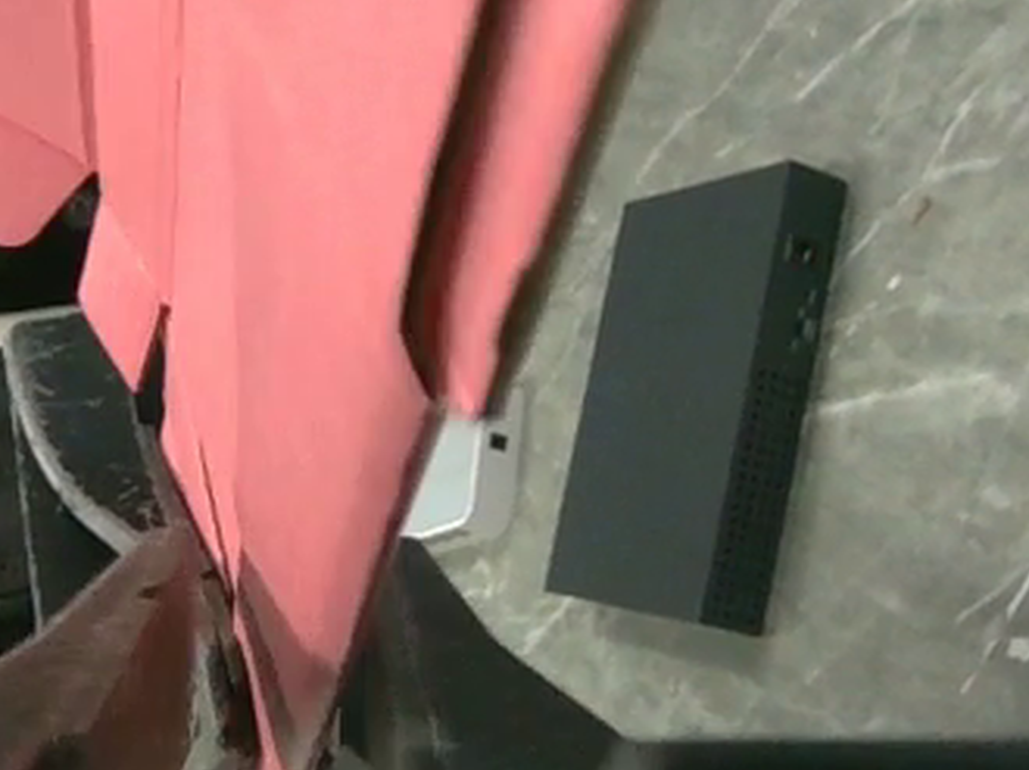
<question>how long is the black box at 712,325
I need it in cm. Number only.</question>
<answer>15.6</answer>
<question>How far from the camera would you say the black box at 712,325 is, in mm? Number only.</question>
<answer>470</answer>
